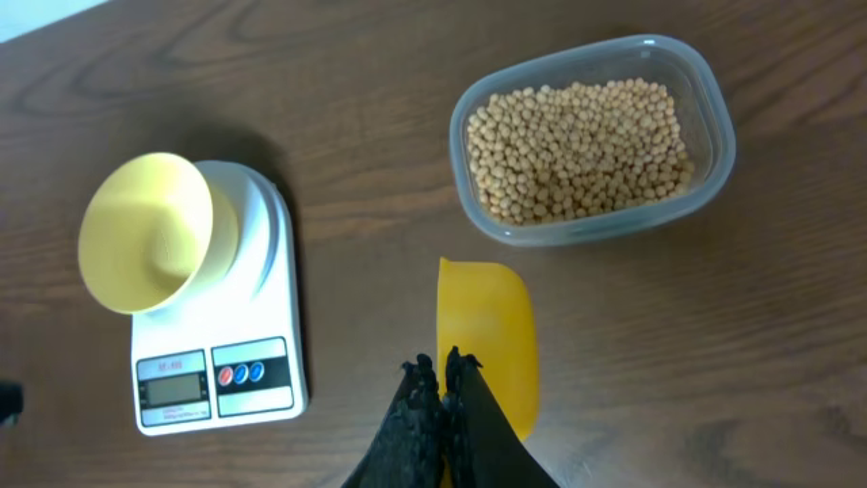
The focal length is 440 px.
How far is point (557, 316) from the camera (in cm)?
31.5
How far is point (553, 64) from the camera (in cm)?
28.2
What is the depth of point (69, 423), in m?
0.395
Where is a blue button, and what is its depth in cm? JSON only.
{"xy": [258, 370], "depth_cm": 34.2}
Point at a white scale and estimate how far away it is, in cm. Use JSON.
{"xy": [218, 366], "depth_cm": 34.9}
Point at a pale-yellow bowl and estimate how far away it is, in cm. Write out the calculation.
Location: (157, 237)
Endpoints: (80, 268), (223, 197)
Size in pixels = √((223 − 80)² + (268 − 197)²) = 160 px
Actual size ≈ 12.1 cm
Distance from the camera = focal length × actual size / size in pixels = 440 × 12.1 / 160 = 33.3 cm
